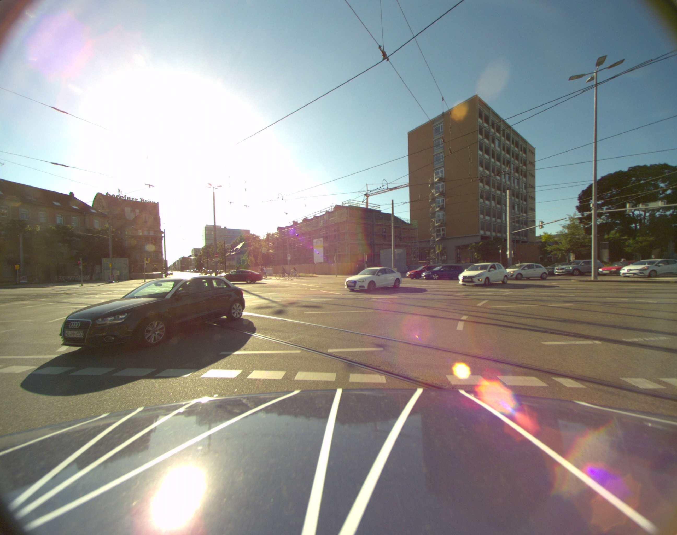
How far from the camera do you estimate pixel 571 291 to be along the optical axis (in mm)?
12449

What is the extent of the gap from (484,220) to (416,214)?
54.7ft

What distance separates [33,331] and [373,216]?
45145 millimetres

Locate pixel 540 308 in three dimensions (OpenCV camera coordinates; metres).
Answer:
(7.21, 1.38, 8.55)

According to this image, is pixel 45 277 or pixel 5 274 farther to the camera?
pixel 45 277

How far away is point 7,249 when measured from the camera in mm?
37531

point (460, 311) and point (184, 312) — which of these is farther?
point (460, 311)

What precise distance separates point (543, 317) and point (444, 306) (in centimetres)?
305

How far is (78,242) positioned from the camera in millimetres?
50666

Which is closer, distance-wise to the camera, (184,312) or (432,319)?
(184,312)

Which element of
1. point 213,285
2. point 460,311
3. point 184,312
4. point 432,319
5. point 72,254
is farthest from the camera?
point 72,254

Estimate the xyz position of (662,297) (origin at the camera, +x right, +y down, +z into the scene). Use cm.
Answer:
(1371, 114, 1011)

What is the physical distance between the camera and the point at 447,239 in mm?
58562

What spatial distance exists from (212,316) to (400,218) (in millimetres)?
50439

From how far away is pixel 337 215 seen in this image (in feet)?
159

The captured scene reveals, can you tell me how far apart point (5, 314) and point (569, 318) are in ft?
70.0

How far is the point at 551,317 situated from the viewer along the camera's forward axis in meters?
7.07

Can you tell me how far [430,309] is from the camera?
28.7 feet

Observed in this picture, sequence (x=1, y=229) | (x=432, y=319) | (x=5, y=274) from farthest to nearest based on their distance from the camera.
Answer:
(x=5, y=274) → (x=1, y=229) → (x=432, y=319)

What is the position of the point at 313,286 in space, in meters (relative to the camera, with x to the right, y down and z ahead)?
(-2.16, 1.35, 19.32)

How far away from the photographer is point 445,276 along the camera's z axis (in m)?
23.2

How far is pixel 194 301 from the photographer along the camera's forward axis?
5825mm

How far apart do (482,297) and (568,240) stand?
2936 cm
